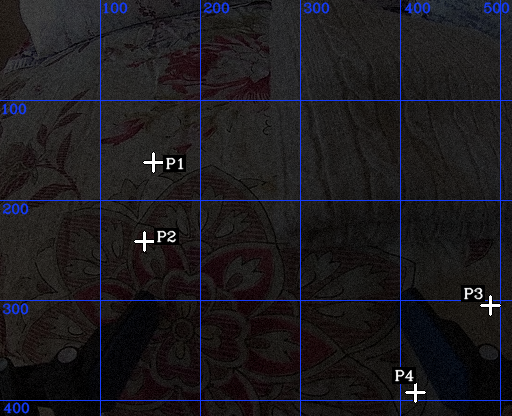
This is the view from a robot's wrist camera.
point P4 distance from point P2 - 13.4 centimeters
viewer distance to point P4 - 7.9 centimeters
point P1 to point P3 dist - 18.7 centimeters
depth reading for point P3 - 9.1 centimeters
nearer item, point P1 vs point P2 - point P2
